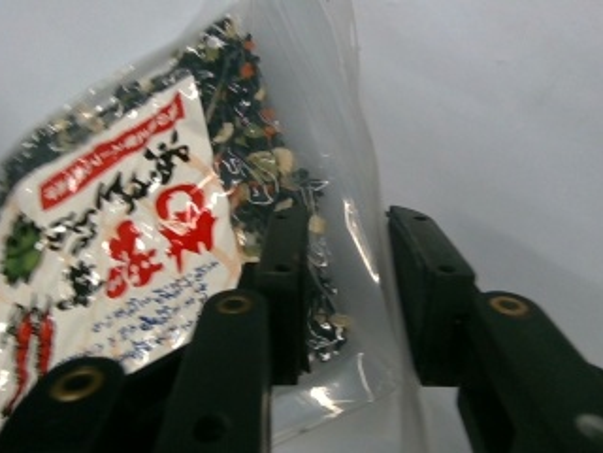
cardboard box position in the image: not in the image
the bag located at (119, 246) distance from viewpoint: 0.15 m
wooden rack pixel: can't see any wooden rack
